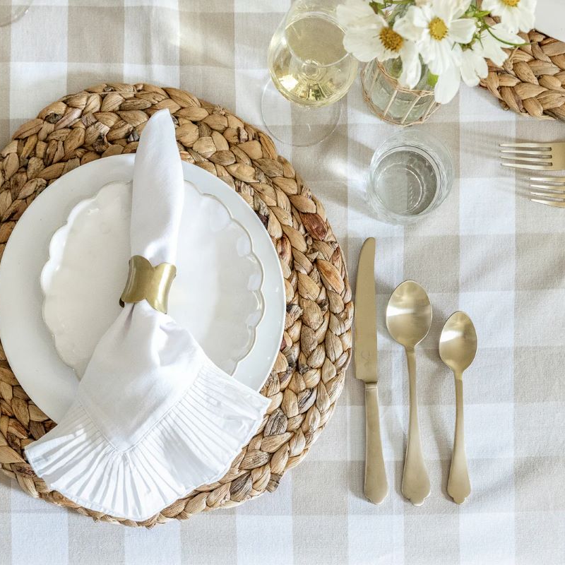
The image puts the second woven placemat at pixel (210, 152) at a depth of 82.7 centimeters.
The image puts the white folded napkin at a depth of 71.2 centimeters.
The image puts the gold spoon at pixel (408, 335) at a depth of 85.4 centimeters.
